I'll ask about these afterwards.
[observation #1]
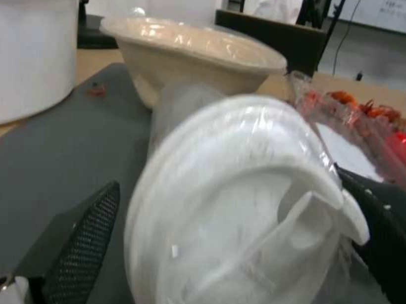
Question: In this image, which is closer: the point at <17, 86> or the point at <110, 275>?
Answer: The point at <110, 275>.

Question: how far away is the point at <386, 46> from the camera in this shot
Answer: About 236.2 centimetres.

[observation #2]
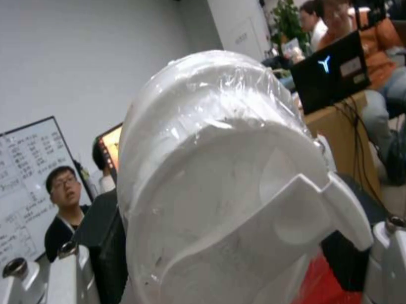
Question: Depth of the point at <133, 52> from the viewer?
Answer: About 421.5 centimetres.

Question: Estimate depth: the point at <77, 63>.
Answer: About 316.2 centimetres.

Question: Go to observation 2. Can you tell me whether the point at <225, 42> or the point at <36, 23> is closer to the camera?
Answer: The point at <36, 23>.

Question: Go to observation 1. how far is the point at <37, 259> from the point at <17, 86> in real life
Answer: About 19.6 centimetres.

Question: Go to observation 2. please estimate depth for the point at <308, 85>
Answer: About 128.5 centimetres.

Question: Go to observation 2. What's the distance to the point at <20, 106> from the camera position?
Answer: About 239.3 centimetres.

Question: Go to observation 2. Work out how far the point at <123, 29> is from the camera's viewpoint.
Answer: About 416.9 centimetres.

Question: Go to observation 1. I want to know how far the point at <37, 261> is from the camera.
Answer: About 7.1 centimetres.

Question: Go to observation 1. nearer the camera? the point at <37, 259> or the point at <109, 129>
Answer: The point at <37, 259>.

